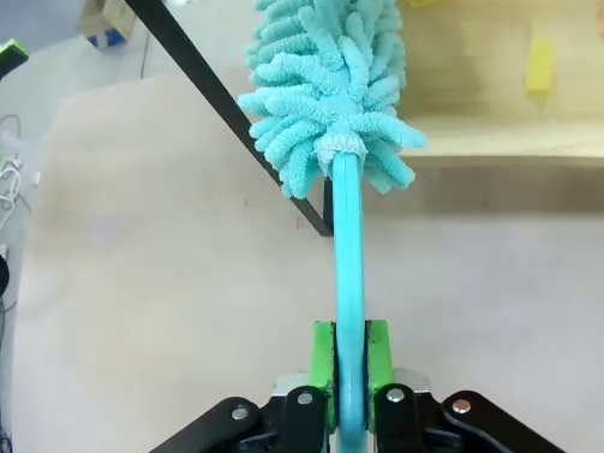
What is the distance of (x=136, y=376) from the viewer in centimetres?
42.1

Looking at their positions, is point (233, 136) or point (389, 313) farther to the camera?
point (233, 136)

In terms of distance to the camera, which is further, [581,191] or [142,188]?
[142,188]

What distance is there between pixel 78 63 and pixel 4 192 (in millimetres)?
683

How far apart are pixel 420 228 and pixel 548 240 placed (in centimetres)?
11.0

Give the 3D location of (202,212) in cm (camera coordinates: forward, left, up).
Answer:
(44.6, 10.3, 1.5)

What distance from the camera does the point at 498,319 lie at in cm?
32.3

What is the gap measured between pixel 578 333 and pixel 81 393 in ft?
1.675

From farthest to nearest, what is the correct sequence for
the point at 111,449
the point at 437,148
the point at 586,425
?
1. the point at 111,449
2. the point at 586,425
3. the point at 437,148

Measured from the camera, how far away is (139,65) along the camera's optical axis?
1549 mm

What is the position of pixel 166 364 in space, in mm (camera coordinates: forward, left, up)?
(414, 137, -139)

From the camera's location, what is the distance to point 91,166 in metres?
0.528

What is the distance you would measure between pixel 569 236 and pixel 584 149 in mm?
159

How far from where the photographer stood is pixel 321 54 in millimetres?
143

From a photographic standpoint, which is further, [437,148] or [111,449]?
[111,449]

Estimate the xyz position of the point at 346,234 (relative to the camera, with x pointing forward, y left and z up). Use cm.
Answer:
(13.1, -1.3, -0.3)

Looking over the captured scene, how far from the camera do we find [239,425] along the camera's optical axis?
0.296 ft

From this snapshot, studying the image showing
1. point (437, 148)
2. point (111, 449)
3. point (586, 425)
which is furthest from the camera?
point (111, 449)

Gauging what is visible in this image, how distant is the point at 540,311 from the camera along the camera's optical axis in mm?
311

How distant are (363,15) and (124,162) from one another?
0.437 metres

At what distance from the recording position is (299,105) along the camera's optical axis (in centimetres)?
13.8

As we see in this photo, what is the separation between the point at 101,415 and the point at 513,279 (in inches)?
17.35

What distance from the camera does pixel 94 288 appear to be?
18.56 inches
